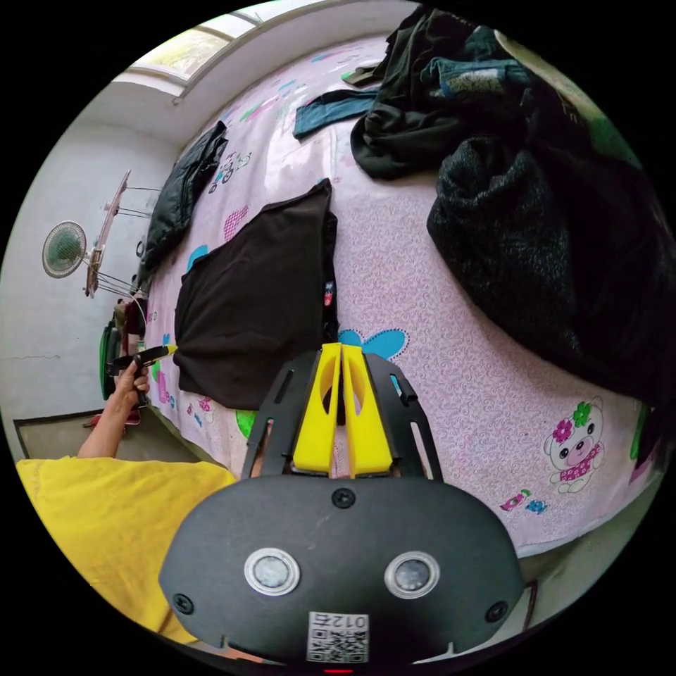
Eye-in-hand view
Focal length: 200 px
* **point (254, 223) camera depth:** 377 mm
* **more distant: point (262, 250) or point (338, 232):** Point (262, 250)
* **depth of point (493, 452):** 204 mm
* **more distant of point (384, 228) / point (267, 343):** Point (267, 343)
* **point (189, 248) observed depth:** 597 mm
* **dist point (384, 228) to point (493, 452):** 375 mm
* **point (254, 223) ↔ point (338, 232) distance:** 219 mm
